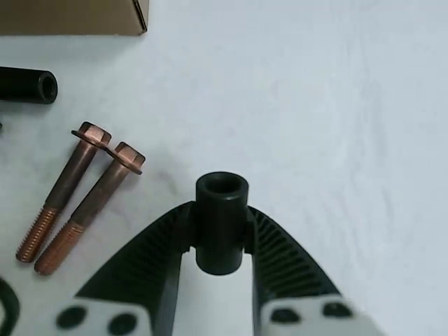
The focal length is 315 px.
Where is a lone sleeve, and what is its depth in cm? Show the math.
Location: (27, 86)
Edge pixels: (26, 102), (29, 69)
Size in pixels = sqrt((29 - 26)^2 + (102 - 69)^2) = 33 px
Physical size: about 1.7 cm
Depth = focal length * physical size / size in pixels = 315 * 1.7 / 33 = 16.2 cm
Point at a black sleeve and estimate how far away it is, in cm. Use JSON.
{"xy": [222, 200], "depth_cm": 11.5}
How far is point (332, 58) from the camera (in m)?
0.18
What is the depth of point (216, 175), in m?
0.13
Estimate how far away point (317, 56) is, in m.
0.18
